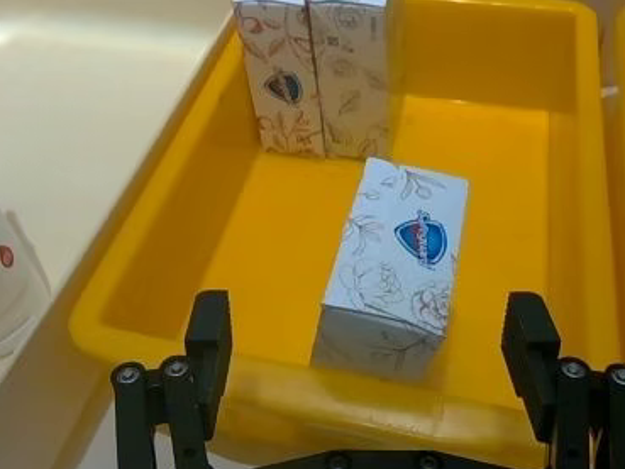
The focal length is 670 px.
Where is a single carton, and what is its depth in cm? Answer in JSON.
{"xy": [397, 263], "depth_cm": 19.4}
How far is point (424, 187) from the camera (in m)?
0.22
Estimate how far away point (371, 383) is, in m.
0.20
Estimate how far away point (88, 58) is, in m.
0.44
